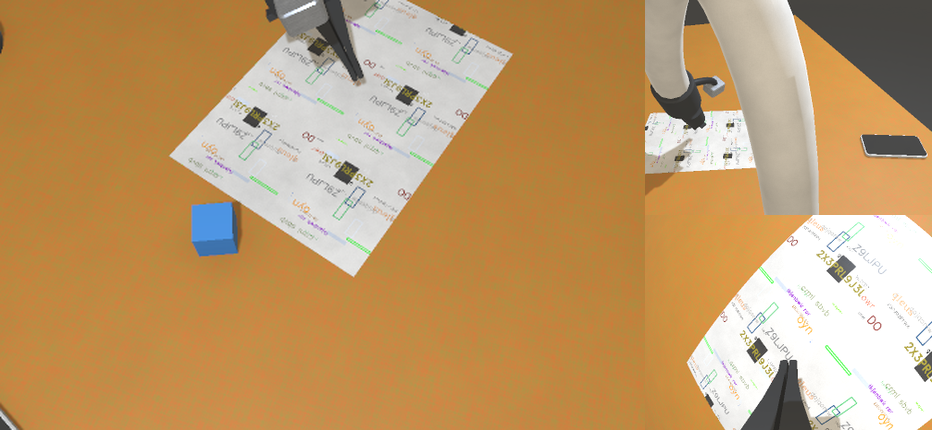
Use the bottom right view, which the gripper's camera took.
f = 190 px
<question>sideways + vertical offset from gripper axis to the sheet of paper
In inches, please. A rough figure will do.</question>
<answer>2 inches right; 1 inch up</answer>
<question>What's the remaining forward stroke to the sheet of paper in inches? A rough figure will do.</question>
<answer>~1 inch</answer>
